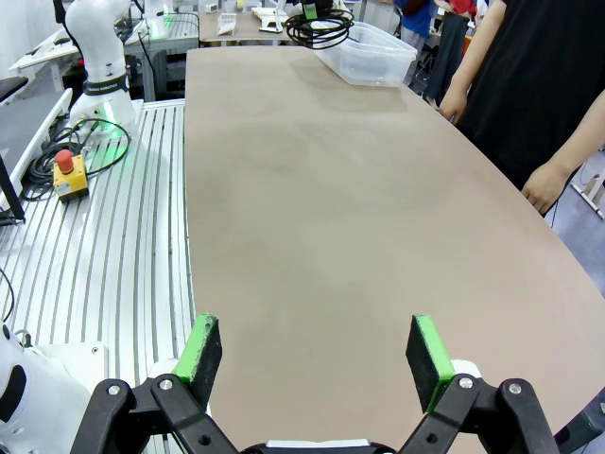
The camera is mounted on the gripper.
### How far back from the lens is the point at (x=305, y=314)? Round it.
35 cm.

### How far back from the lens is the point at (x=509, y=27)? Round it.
62 cm.

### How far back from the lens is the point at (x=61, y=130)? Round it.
77 cm.

